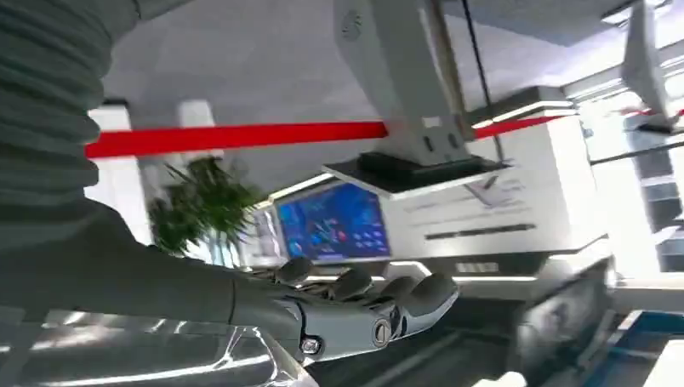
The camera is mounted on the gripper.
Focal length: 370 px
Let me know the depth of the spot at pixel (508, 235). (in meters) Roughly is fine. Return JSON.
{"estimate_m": 5.01}
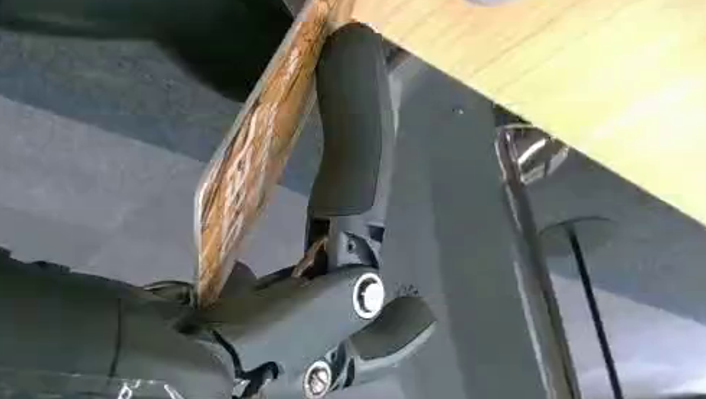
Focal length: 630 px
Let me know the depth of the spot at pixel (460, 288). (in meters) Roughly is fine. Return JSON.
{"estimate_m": 1.10}
